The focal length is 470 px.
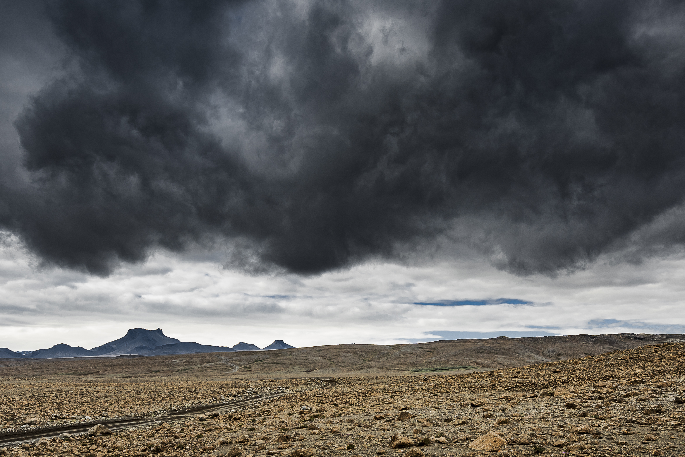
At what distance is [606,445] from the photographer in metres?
10.5

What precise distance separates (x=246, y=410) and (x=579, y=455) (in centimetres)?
2186

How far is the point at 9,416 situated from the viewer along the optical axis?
3314 cm

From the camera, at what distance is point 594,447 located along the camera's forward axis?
10417mm

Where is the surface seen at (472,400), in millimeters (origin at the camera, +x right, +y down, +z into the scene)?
(5781, 7647, 20209)

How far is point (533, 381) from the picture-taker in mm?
24709

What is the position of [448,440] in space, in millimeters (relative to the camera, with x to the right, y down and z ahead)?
(2906, 5743, 12402)

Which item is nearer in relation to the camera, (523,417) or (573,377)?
(523,417)

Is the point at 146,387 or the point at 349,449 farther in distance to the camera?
the point at 146,387

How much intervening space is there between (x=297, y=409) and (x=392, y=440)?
440 inches

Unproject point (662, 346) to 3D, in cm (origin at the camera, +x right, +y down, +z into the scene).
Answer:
(2020, 756, 2814)

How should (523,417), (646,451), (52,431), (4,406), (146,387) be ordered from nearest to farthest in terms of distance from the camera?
(646,451)
(523,417)
(52,431)
(4,406)
(146,387)

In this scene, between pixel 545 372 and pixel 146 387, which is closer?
pixel 545 372

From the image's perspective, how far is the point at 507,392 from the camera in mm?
21978

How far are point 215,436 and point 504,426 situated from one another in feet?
31.5

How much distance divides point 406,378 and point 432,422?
43057 mm

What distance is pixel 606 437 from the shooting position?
11337 millimetres

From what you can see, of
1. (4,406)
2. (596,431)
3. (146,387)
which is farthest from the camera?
(146,387)

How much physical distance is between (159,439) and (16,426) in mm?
16751

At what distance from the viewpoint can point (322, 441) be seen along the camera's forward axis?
1386cm

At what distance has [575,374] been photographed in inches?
959

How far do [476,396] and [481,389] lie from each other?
323 cm

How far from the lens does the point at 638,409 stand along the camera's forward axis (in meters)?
13.8
